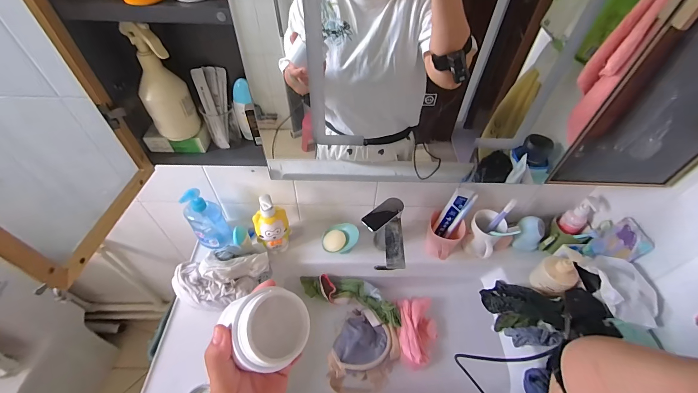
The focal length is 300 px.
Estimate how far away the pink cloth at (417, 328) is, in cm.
75.0
